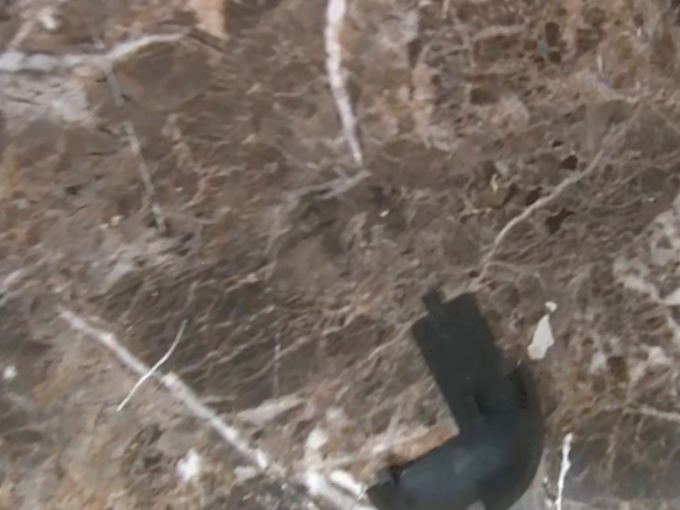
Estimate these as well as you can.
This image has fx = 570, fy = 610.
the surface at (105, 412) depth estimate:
0.200 m
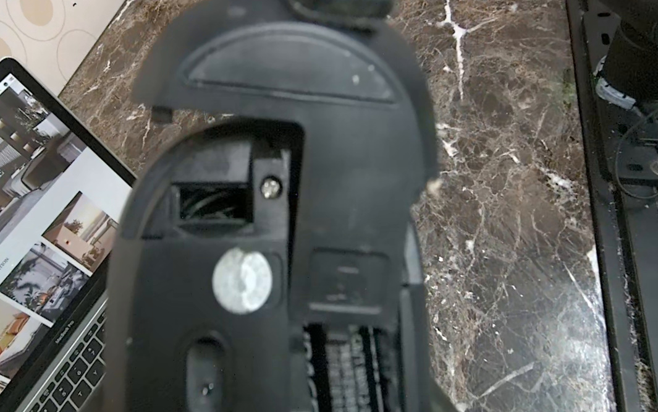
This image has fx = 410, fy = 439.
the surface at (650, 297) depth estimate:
0.338 m
